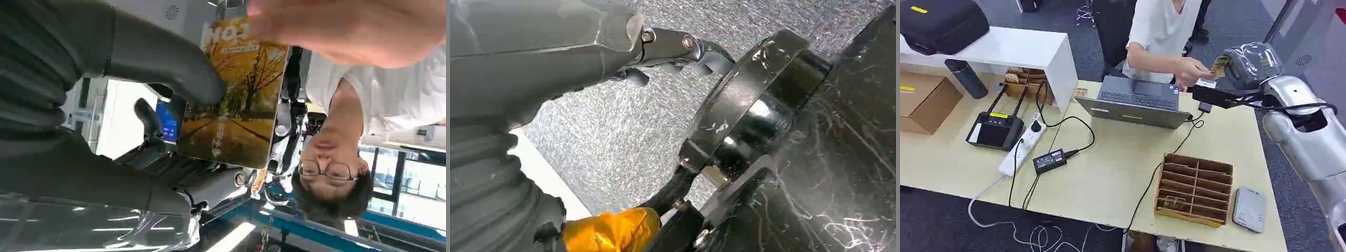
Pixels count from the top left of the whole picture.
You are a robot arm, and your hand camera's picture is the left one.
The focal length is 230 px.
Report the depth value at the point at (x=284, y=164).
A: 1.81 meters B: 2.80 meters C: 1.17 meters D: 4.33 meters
A
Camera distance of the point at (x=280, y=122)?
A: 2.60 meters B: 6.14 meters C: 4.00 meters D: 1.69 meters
D
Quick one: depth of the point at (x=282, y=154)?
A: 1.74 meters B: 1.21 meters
A
